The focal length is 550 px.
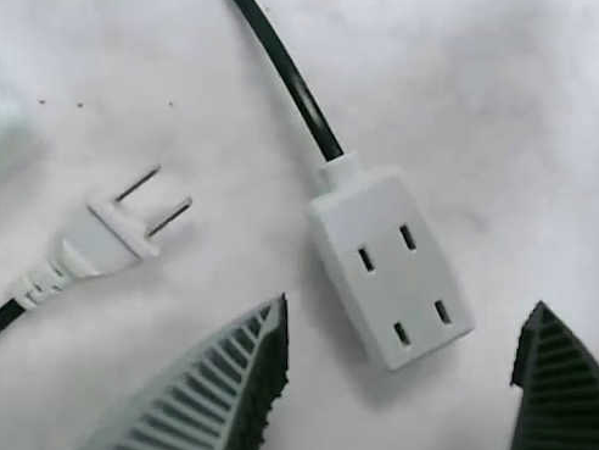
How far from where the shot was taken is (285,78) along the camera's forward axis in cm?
14.9

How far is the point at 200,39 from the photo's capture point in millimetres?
155

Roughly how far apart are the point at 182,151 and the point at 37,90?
0.141 ft

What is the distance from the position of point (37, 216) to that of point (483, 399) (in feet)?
0.438

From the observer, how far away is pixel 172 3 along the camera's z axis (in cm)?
15.4

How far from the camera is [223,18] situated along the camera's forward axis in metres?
0.155

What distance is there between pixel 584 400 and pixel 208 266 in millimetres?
97

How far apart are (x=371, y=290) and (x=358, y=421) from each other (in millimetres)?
38

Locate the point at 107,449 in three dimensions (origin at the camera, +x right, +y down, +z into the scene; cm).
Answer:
(-2.9, 3.4, 8.7)

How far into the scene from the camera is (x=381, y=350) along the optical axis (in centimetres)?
14.5

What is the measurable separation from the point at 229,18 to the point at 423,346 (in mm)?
105

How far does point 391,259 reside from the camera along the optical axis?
14.5cm

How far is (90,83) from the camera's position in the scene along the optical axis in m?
0.154

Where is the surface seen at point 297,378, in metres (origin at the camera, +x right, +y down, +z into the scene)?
(0.000, 0.043, 0.156)

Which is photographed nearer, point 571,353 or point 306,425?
point 571,353

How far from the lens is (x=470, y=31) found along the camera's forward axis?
6.18 inches

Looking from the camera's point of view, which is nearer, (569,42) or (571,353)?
(571,353)

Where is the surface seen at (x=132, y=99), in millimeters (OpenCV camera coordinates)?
(-47, -35, 155)

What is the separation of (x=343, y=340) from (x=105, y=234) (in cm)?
7.0

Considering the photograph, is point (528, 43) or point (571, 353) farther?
point (528, 43)

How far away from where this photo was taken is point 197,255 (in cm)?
15.5
